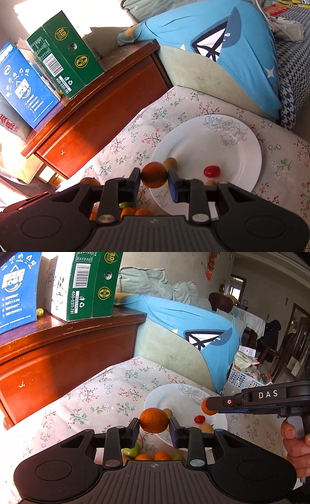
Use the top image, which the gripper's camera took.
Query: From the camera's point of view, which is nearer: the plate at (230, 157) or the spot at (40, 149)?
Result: The plate at (230, 157)
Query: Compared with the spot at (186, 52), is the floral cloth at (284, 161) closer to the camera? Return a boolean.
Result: True
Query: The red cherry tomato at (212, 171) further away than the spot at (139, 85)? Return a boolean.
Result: False
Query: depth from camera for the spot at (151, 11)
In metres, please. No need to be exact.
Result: 0.52 metres
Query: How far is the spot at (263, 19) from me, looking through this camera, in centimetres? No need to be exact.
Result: 15 centimetres
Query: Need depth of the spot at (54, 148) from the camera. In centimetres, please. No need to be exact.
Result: 38 centimetres
